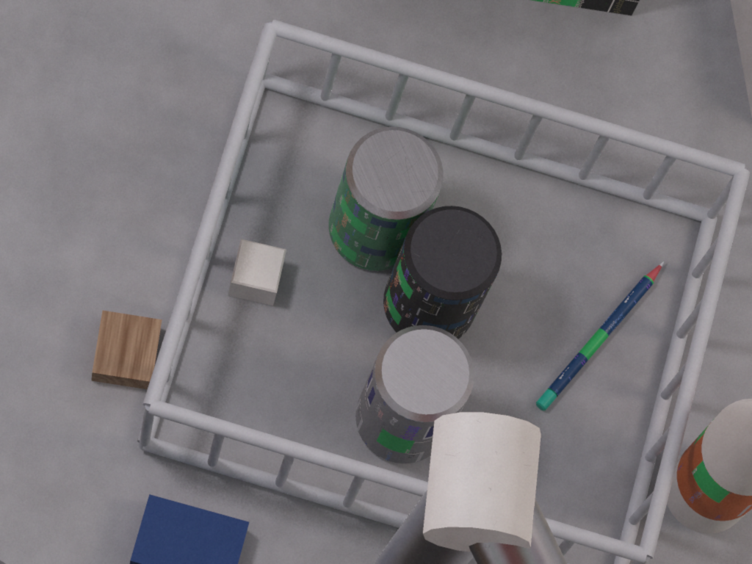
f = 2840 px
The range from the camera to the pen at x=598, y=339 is 2.00 m.
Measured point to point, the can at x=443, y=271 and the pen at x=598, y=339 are 0.17 m apart.
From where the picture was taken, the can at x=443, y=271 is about 1.88 m away.
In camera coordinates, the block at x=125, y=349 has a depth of 1.95 m.
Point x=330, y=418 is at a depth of 1.97 m.
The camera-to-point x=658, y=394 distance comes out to 1.99 m.
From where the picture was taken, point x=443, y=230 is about 1.89 m away.
